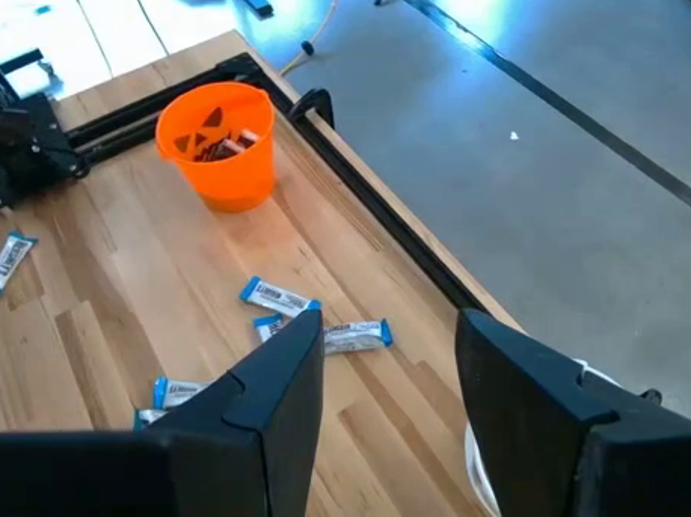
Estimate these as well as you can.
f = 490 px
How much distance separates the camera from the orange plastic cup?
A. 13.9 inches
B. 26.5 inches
B
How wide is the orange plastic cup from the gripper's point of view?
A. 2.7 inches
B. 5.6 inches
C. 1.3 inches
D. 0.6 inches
B
